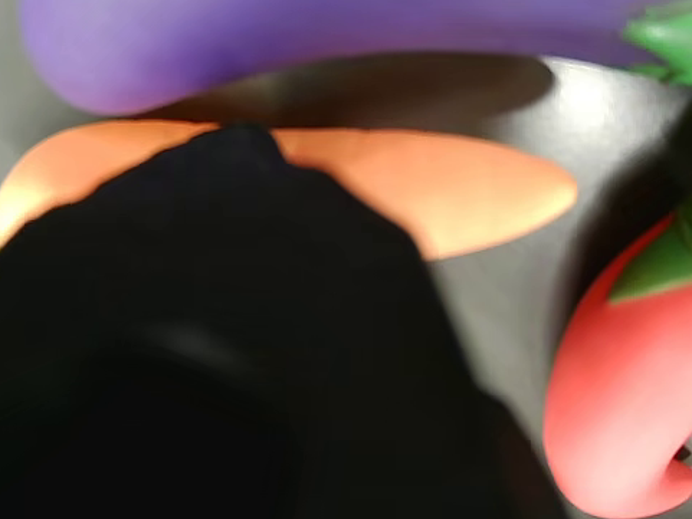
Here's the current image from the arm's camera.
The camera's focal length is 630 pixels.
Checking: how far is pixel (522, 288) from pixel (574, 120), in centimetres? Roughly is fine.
4 cm
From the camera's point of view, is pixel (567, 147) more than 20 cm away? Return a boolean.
false
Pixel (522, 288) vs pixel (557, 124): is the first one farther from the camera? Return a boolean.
true
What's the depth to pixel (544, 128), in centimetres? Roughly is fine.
11 cm
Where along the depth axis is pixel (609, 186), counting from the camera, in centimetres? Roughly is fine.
12 cm
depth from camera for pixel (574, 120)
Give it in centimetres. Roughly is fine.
11 cm
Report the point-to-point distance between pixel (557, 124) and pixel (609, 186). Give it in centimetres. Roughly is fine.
2 cm
